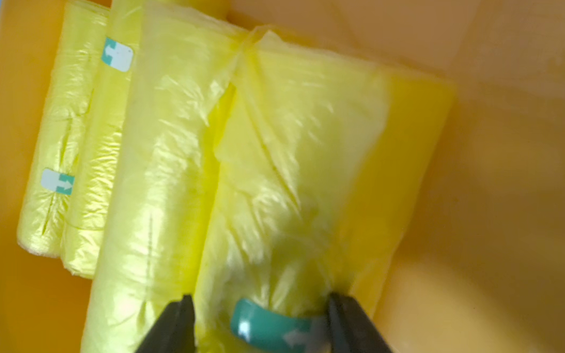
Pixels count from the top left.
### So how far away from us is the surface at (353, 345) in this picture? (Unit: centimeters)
~8.5 centimeters

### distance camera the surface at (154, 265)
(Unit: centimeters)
~12.2 centimeters

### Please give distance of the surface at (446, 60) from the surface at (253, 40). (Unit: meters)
~0.066 meters

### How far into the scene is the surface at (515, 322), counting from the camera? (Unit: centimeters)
~11.8 centimeters

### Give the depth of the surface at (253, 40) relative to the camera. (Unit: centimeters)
~9.9 centimeters

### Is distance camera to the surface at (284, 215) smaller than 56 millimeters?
No

